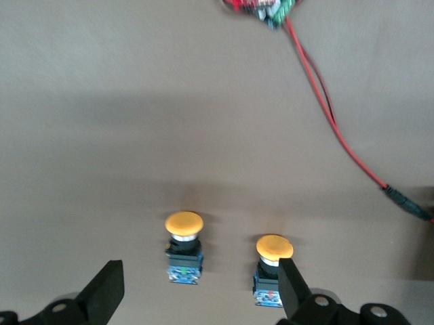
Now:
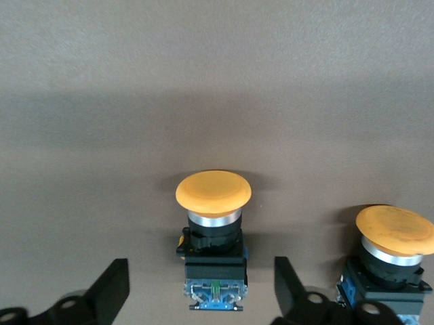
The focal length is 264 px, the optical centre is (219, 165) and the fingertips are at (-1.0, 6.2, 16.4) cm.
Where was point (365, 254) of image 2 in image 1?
[260, 260]
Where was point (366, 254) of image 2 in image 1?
[260, 260]
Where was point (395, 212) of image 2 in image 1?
[277, 239]
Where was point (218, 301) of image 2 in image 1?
[184, 278]
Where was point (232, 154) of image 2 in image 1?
[196, 204]
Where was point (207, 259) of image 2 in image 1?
[180, 256]
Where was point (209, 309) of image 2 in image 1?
[180, 282]
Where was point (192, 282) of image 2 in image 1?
[172, 267]
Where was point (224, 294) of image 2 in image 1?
[188, 275]
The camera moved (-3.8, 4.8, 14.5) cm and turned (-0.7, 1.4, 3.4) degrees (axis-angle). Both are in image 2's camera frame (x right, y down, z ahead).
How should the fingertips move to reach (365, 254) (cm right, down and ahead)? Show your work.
Same point in image 1: (260, 260)
Lens distortion: small
Without the rotation = (260, 260) rotated by (0.7, -1.4, -3.4) degrees = (259, 254)
Shift in x = 259 - 365 = -106 px
Pixels from centre = 259 - 219 = 40 px
Depth = (focal length * move right - pixels from centre * move ahead) / shift = (264 * (-3.8) - 40 * 14.5) / (-106) = (-1003.2 - 580) / (-106) = -1583.2 / (-106) = 14.9 cm
Right of the camera: about 8.4 cm
Down from the camera: about 5.1 cm
From the fingertips = (right, down, depth) - fingertips = (8.4, 5.1, 14.9) - (-1.0, 6.2, 16.4) = (9.4, -1.1, -1.5) cm
Would closing now pinch that exact spot? no
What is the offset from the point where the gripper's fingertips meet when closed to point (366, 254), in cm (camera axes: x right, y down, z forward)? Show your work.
Same point in image 1: (260, 260)
Lens distortion: small
Without the rotation = (260, 260) rotated by (0.7, -1.4, -3.4) degrees = (259, 254)
Shift in x = 259 - 366 = -107 px
Pixels from centre = 259 - 219 = 40 px
Depth = (focal length * move right - pixels from centre * move ahead) / shift = (264 * (-3.8) - 40 * 14.5) / (-107) = (-1003.2 - 580) / (-107) = -1583.2 / (-107) = 14.8 cm
Right of the camera: about 8.4 cm
Down from the camera: about 5.1 cm
From the fingertips = (right, down, depth) - fingertips = (8.4, 5.1, 14.8) - (-1.0, 6.2, 16.4) = (9.4, -1.1, -1.6) cm
Would closing now pinch that exact spot? no
